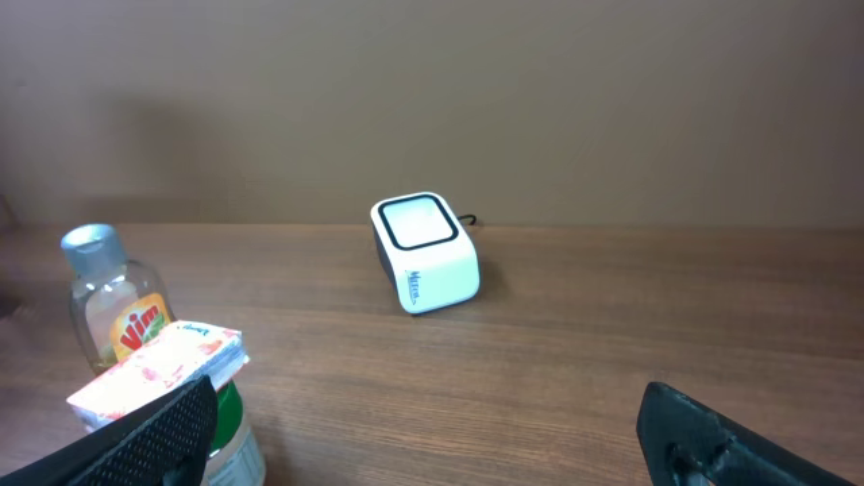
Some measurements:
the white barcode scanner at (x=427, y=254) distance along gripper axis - 0.325 m.
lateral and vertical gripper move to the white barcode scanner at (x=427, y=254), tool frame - 0.003 m left / 0.124 m down.
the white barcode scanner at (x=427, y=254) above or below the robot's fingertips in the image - Above.
